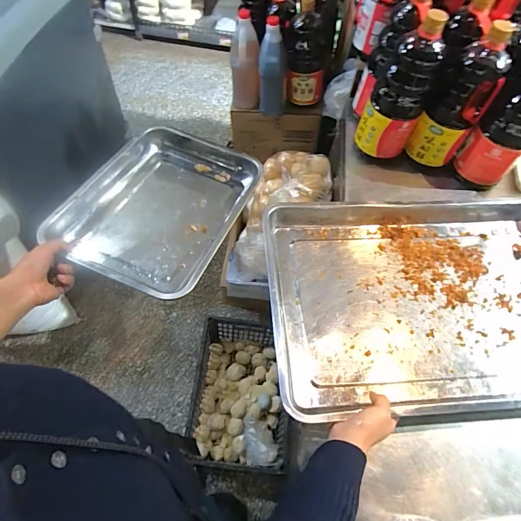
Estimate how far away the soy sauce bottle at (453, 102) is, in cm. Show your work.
Edges: (512, 23), (418, 163)
Real size ~ 33.8 cm
Size in pixels = sqrt((512 - 418)**2 + (163 - 23)**2) = 169 px
Focal length ~ 370 px
Distance = focal length * real size / size in pixels = 370 * 33.8 / 169 = 74.0 cm
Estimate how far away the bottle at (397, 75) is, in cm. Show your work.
Edges: (439, 9), (372, 156)
Real size ~ 32.5 cm
Size in pixels = sqrt((439 - 372)**2 + (156 - 9)**2) = 162 px
Distance = focal length * real size / size in pixels = 370 * 32.5 / 162 = 74.2 cm
